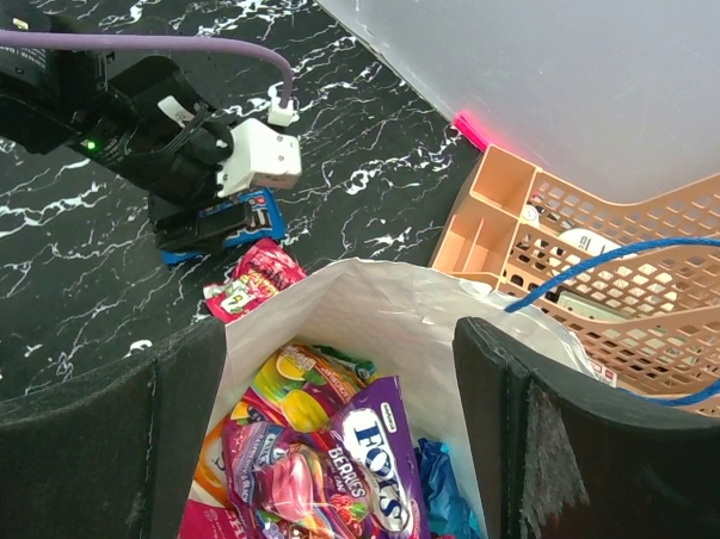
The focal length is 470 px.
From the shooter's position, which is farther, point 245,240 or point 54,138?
point 245,240

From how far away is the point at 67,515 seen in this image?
69 millimetres

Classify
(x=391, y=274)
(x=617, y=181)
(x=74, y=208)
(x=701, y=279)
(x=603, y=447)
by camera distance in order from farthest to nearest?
(x=617, y=181) → (x=74, y=208) → (x=701, y=279) → (x=391, y=274) → (x=603, y=447)

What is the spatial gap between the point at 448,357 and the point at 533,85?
1.327ft

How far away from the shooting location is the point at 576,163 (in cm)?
59.7

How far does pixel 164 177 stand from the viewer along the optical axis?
37.8cm

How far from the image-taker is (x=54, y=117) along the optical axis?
0.292 m

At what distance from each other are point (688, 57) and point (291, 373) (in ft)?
1.597

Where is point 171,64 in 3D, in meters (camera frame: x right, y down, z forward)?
(-0.122, -0.133, 0.304)

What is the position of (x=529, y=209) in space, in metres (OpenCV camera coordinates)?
(0.215, -0.076, 0.592)

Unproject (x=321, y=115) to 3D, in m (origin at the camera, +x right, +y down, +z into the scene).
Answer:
(-0.051, -0.207, 0.631)

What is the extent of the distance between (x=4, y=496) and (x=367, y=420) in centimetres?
31.4

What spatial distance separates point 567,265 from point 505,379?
484 millimetres

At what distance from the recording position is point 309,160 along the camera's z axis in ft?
1.960

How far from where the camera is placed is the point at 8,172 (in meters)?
0.516

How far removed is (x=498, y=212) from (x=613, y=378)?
0.752 feet

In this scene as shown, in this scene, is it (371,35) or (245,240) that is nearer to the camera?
(245,240)

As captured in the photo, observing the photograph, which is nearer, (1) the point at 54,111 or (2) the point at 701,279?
(1) the point at 54,111

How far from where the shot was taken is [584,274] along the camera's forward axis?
55.1 centimetres

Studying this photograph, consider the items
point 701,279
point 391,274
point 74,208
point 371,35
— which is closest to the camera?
point 391,274

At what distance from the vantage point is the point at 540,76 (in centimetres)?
56.5

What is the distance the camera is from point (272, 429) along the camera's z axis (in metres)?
0.366

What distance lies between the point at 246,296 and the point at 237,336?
260 mm
